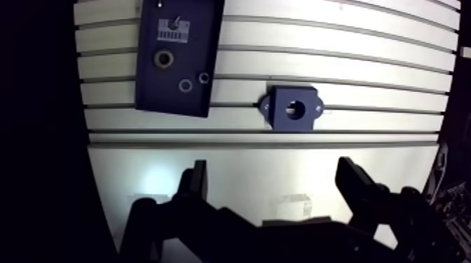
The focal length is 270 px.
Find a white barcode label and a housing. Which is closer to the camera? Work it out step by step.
White barcode label: at (173, 31), depth ≈ 40.6 cm
Housing: at (280, 113), depth ≈ 45.1 cm
Comparison: 40.6 < 45.1
Closer to the camera: white barcode label
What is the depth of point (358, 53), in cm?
43.3
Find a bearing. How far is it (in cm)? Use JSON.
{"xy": [163, 59], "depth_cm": 42.2}
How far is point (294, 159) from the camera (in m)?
0.508
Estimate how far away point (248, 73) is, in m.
0.445
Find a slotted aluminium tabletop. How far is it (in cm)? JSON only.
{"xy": [364, 91], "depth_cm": 46.4}
